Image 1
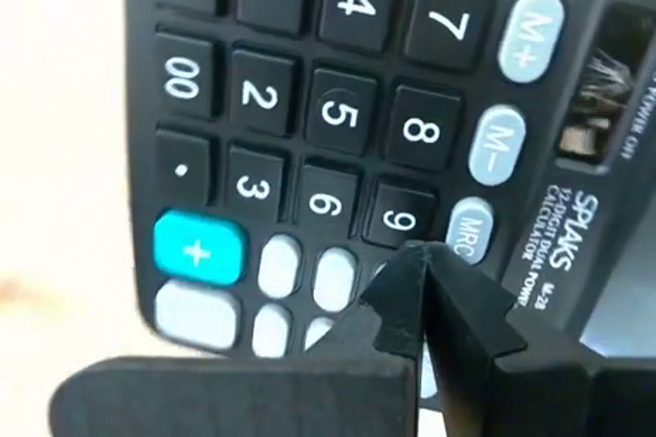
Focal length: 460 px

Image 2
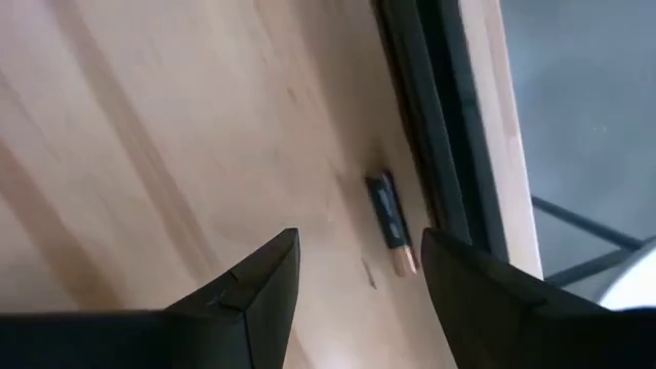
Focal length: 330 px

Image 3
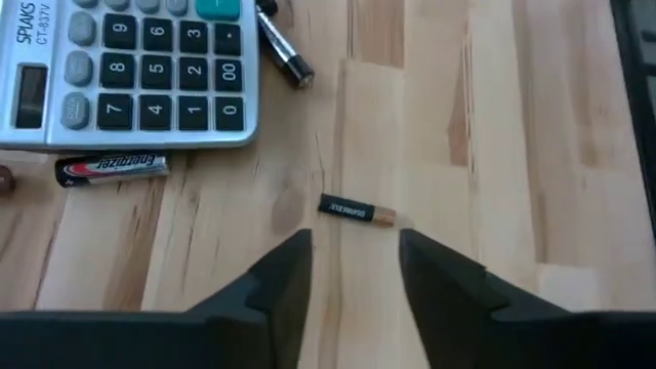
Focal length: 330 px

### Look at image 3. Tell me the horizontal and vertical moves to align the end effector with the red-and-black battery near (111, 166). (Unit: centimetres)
left by 12; up by 1

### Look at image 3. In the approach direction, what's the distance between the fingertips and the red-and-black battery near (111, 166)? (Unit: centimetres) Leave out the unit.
6

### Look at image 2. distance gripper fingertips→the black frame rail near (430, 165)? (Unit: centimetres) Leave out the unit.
3

